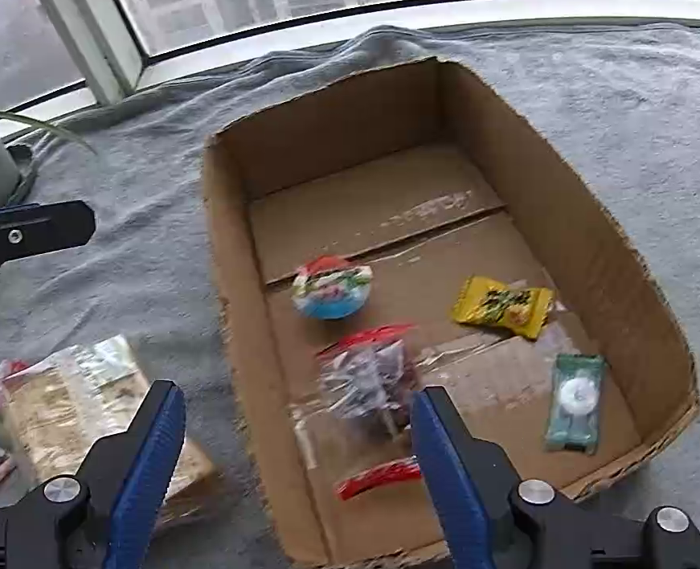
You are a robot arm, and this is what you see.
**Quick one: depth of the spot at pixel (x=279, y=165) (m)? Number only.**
0.316

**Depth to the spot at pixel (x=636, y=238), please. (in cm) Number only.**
26.2

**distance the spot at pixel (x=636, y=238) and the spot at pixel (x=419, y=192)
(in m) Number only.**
0.141

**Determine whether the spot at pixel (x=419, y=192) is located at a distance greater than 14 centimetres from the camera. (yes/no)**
yes

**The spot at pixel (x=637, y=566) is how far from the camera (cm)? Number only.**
6.5

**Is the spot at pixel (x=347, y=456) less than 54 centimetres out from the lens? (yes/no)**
yes

